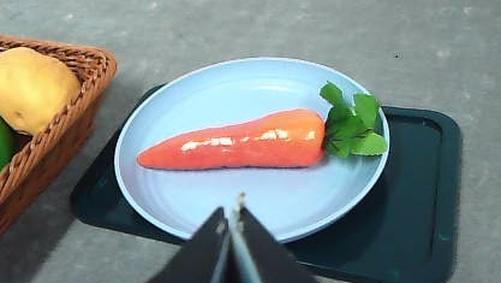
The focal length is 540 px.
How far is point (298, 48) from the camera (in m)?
0.534
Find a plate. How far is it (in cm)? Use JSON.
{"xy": [294, 201], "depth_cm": 37.2}
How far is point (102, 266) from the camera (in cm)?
36.0
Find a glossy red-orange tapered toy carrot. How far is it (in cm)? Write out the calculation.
Pixel: (284, 139)
Edge pixels: (162, 141), (323, 137)
Apparent size = sqrt((323 - 162)^2 + (141 - 137)^2) = 161 px
True size: about 11.7 cm
Depth = focal length * true size / apparent size = 540 * 11.7 / 161 = 39.2 cm
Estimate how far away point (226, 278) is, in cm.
11.1
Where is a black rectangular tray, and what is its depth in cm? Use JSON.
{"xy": [395, 241], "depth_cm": 34.1}
